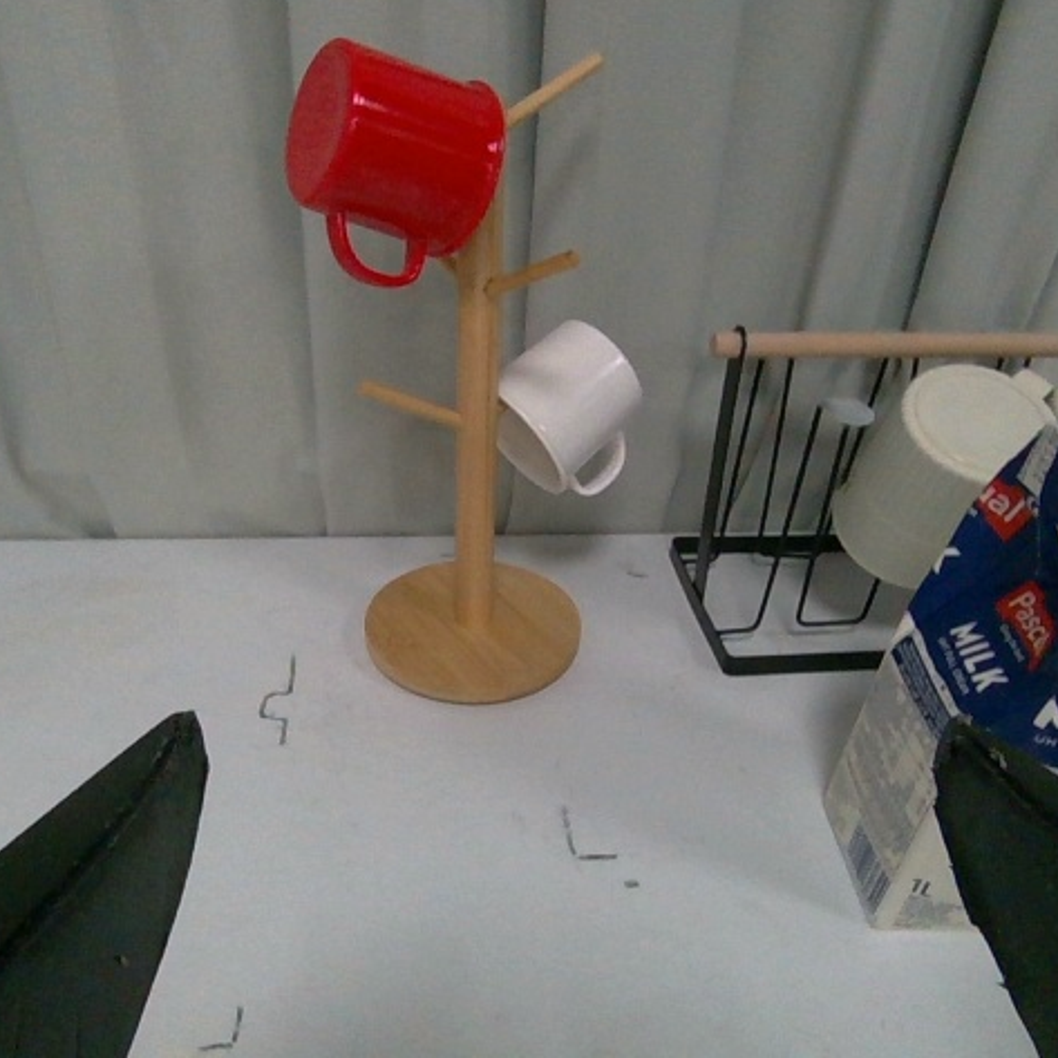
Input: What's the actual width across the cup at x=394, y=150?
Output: 8.8cm
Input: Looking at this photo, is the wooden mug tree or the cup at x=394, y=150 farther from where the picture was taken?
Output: The wooden mug tree
